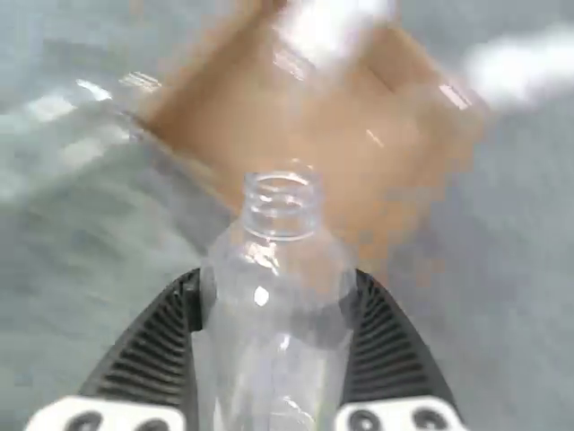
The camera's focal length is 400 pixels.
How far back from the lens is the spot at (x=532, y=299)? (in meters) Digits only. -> 0.314
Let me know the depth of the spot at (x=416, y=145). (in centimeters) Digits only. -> 31.0
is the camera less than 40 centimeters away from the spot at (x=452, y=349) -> Yes.
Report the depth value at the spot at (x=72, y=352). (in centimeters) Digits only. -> 25.0
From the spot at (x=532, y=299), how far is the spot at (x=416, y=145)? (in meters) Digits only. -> 0.149
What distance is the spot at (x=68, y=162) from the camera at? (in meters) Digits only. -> 0.258
